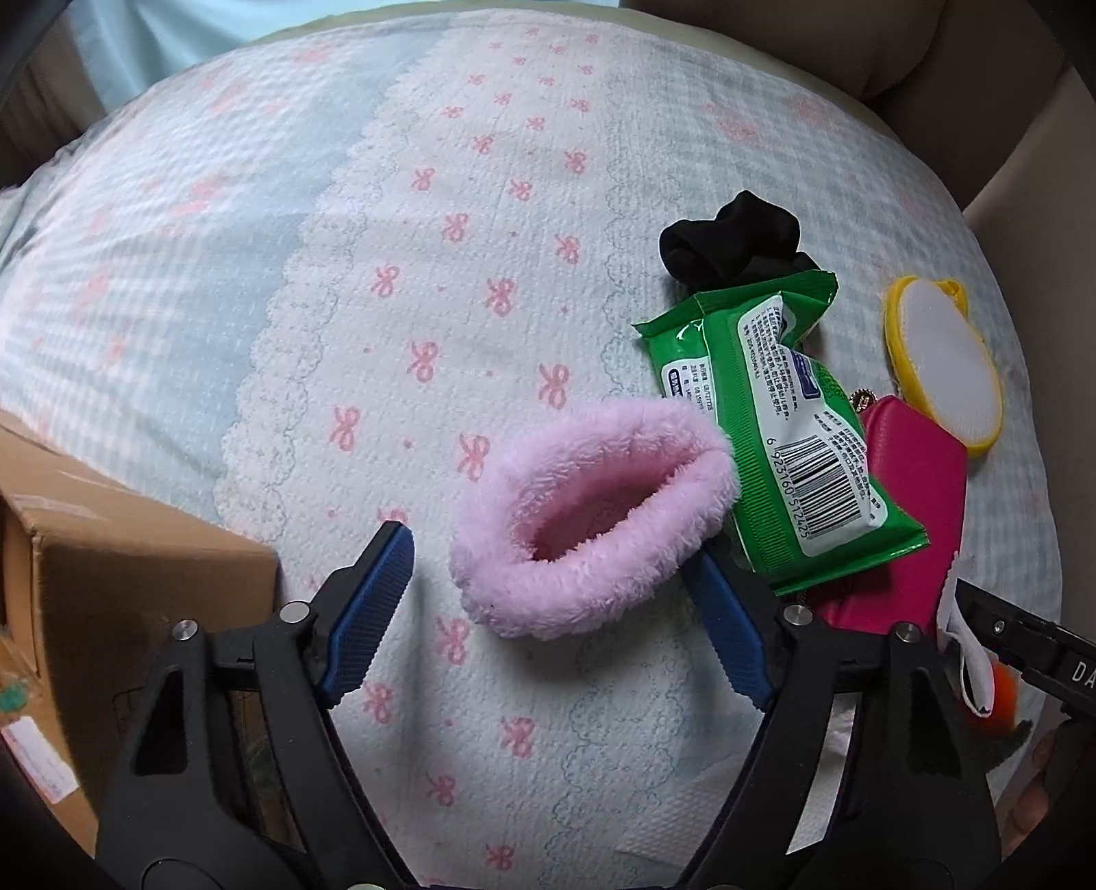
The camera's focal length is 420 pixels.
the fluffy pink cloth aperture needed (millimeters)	44
